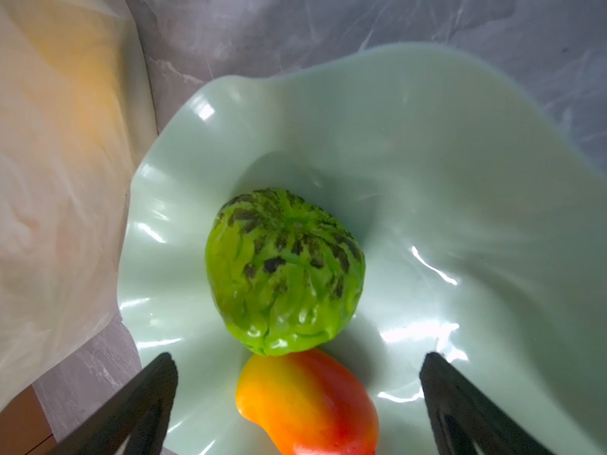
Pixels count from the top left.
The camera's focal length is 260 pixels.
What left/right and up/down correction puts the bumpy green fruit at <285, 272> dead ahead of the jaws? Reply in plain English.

Adjust 0.4 centimeters left and 3.2 centimeters up.

